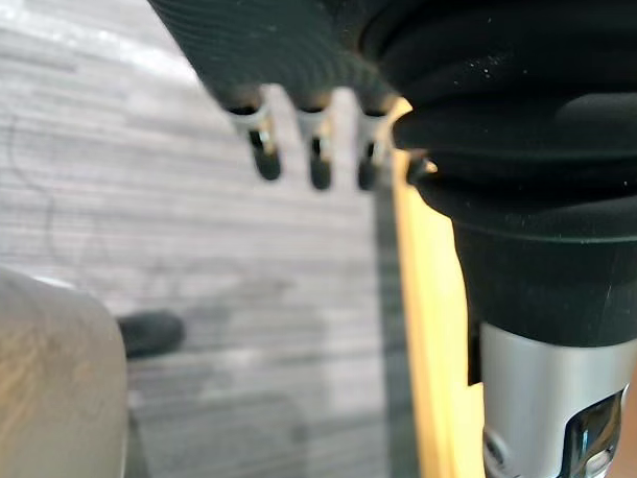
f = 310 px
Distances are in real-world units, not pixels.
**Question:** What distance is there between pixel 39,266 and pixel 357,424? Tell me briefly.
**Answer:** Going straight from pixel 39,266 to pixel 357,424 covers 55.6 cm.

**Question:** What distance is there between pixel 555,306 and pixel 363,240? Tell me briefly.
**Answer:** Going straight from pixel 555,306 to pixel 363,240 covers 61.5 cm.

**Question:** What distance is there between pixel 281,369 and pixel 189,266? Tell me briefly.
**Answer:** Going straight from pixel 281,369 to pixel 189,266 covers 23.2 cm.

